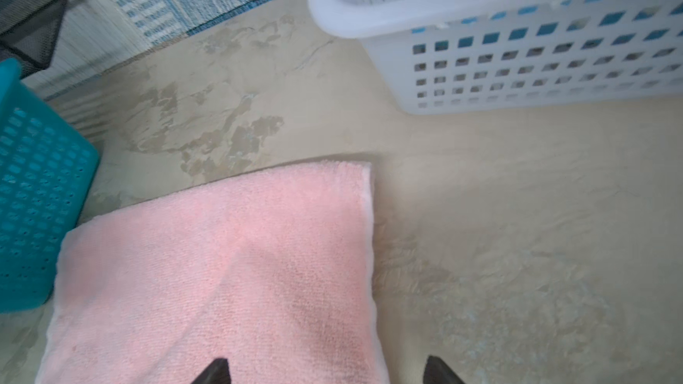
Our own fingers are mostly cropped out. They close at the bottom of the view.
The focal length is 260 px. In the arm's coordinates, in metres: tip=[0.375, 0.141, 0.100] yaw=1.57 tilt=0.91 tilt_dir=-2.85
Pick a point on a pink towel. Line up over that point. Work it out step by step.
Pink towel: at (229, 268)
Going straight down, the gripper lands at: (370, 361)
Offset right in the image ≈ -0.114 m
Offset up in the image ≈ 0.066 m
Image right, in the arm's axes = (cos(yaw), sin(yaw)) = (cos(1.57), sin(1.57)) = (0.001, 1.000)
Image up, in the arm's axes = (-sin(yaw), cos(yaw)) = (-1.000, 0.001)
Move = offset right × image right + offset up × image up = -0.114 × (0.001, 1.000) + 0.066 × (-1.000, 0.001) = (-0.066, -0.114) m
New position = tip + move = (0.375, 0.141) + (-0.066, -0.114) = (0.309, 0.027) m
Length of the move = √((-0.066)² + (-0.114)²) = 0.132 m
Lined up to begin with (within 0.02 m)? 0.132 ≥ 0.02, so no
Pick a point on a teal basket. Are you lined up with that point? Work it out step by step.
Teal basket: at (28, 160)
Going straight down, the gripper lands at: (370, 361)
Offset right in the image ≈ -0.332 m
Offset up in the image ≈ 0.179 m
Image right, in the arm's axes = (cos(yaw), sin(yaw)) = (cos(1.57), sin(1.57)) = (0.001, 1.000)
Image up, in the arm's axes = (-sin(yaw), cos(yaw)) = (-1.000, 0.001)
Move = offset right × image right + offset up × image up = -0.332 × (0.001, 1.000) + 0.179 × (-1.000, 0.001) = (-0.179, -0.332) m
New position = tip + move = (0.375, 0.141) + (-0.179, -0.332) = (0.196, -0.191) m
Length of the move = √((-0.179)² + (-0.332)²) = 0.377 m
Lined up (within 0.02 m)? 0.377 ≥ 0.02, so no
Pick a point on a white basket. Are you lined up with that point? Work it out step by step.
White basket: at (474, 54)
Going straight down, the gripper lands at: (370, 361)
Offset right in the image ≈ 0.078 m
Offset up in the image ≈ 0.135 m
Image right, in the arm's axes = (cos(yaw), sin(yaw)) = (cos(1.57), sin(1.57)) = (0.001, 1.000)
Image up, in the arm's axes = (-sin(yaw), cos(yaw)) = (-1.000, 0.001)
Move = offset right × image right + offset up × image up = 0.078 × (0.001, 1.000) + 0.135 × (-1.000, 0.001) = (-0.135, 0.078) m
New position = tip + move = (0.375, 0.141) + (-0.135, 0.078) = (0.240, 0.219) m
Length of the move = √((-0.135)² + 0.078²) = 0.156 m
Lined up (within 0.02 m)? 0.156 ≥ 0.02, so no
